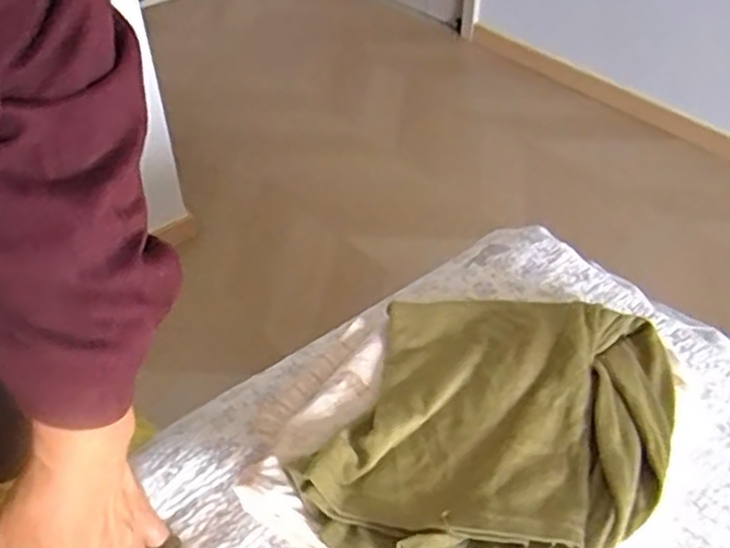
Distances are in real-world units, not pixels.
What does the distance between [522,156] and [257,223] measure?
757 mm

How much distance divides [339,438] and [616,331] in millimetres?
243

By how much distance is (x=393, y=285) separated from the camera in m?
1.617

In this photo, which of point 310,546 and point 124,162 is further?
point 310,546

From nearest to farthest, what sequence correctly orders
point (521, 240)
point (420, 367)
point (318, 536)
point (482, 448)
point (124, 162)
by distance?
point (124, 162), point (318, 536), point (482, 448), point (420, 367), point (521, 240)

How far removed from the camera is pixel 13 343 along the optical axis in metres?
0.372

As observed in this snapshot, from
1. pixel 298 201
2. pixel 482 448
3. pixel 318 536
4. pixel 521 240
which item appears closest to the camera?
pixel 318 536

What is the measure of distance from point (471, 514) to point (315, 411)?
0.130 meters

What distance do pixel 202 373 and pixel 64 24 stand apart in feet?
3.952

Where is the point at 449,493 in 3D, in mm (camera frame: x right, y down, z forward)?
(52, 135, 449)

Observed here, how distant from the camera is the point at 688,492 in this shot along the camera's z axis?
1.675ft

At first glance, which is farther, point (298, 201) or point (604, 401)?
point (298, 201)

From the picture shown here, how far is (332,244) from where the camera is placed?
169.9cm

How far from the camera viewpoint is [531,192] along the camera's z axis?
1.876 meters

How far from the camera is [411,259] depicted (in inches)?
65.97

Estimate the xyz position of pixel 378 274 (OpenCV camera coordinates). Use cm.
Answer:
(3.0, 0.1, 163.8)

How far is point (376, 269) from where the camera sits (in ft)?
5.403

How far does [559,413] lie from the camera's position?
50.4 cm

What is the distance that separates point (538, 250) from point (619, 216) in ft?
3.985

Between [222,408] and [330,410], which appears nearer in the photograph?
[330,410]

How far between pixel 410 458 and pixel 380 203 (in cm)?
141.5

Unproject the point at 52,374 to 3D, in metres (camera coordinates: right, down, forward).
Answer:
(-0.164, 0.053, 0.379)

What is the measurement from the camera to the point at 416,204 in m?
1.873
